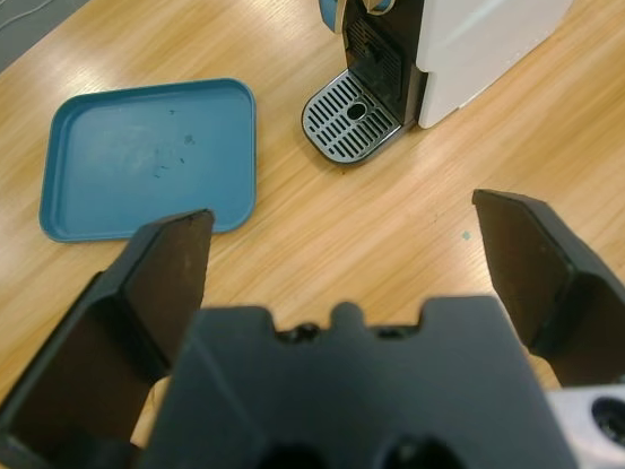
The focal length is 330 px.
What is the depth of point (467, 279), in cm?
31.1
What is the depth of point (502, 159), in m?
0.33
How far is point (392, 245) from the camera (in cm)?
32.4
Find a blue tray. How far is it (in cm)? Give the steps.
Location: (152, 161)
Endpoints: (45, 167), (255, 153)
Apparent size = sqrt((255 - 45)^2 + (167 - 153)^2) = 210 px
True size: about 24.1 cm
Distance from the camera = focal length * true size / apparent size = 330 * 24.1 / 210 = 37.9 cm
